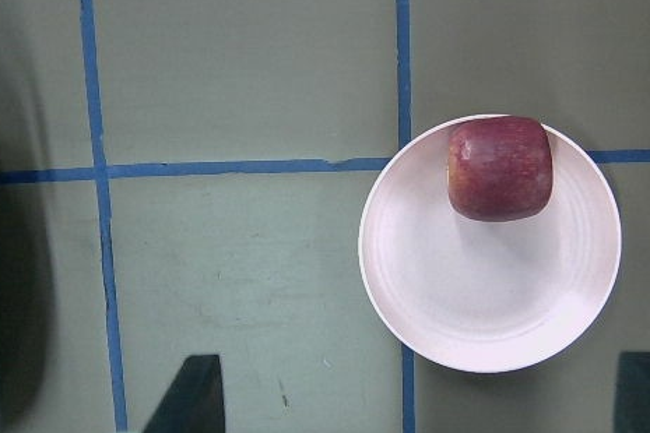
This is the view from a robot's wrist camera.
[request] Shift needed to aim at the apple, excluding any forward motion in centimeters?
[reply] Right 6.9 centimeters; up 1.8 centimeters.
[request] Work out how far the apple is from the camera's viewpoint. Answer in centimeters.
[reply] About 43.5 centimeters.
